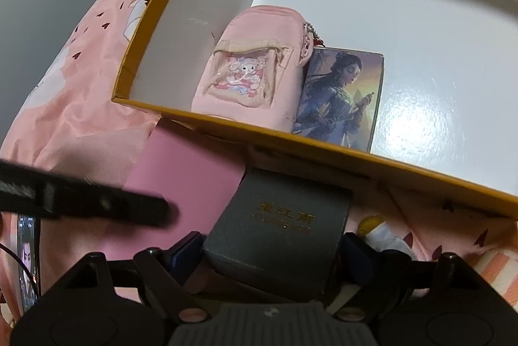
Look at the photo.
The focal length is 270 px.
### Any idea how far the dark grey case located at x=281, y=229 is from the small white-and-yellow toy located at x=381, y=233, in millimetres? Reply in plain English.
That's roughly 68 millimeters.

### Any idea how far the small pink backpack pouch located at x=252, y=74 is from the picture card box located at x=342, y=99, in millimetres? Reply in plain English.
That's roughly 69 millimeters.

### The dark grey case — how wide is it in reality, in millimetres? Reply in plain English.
58 millimeters, roughly.

